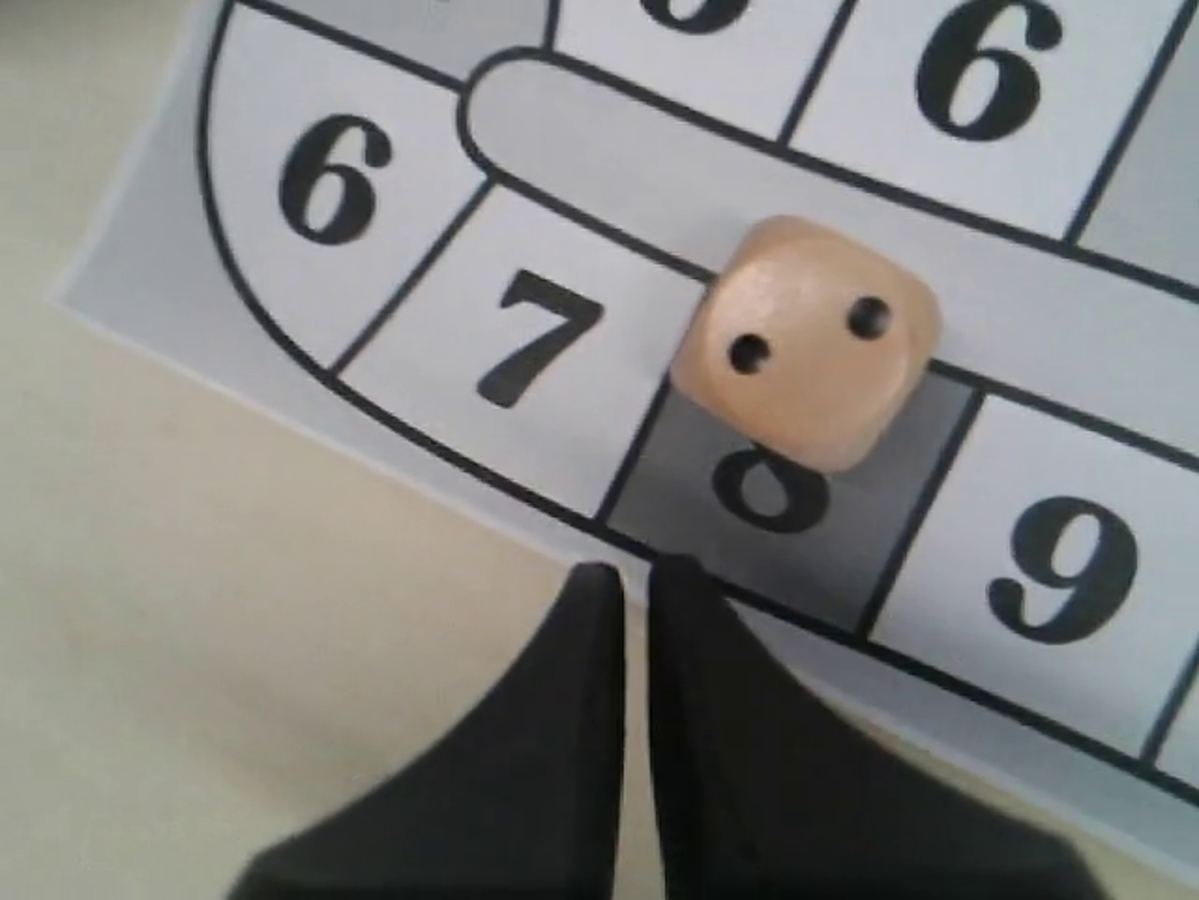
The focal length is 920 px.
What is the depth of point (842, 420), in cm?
12.3
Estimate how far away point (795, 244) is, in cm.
12.4
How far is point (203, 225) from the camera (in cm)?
16.8
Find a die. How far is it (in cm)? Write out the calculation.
Pixel: (806, 338)
Endpoints: (715, 280), (904, 406)
Size in pixels = √((904 − 715)² + (406 − 280)²) = 227 px
Real size ≈ 3.0 cm
Distance = focal length × real size / size in pixels = 920 × 3.0 / 227 = 12.2 cm
